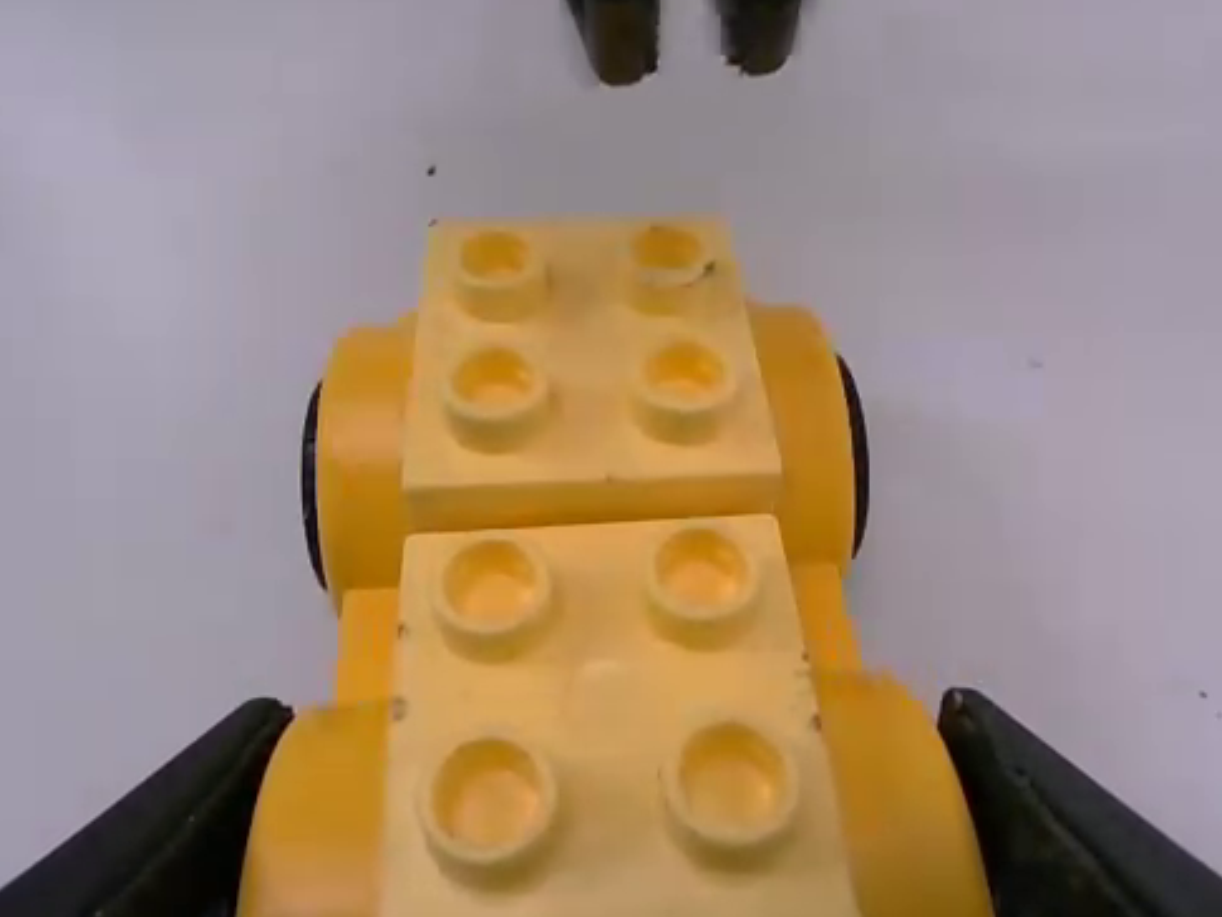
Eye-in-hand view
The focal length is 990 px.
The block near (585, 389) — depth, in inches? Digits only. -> 3.5
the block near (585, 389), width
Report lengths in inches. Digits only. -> 1.2
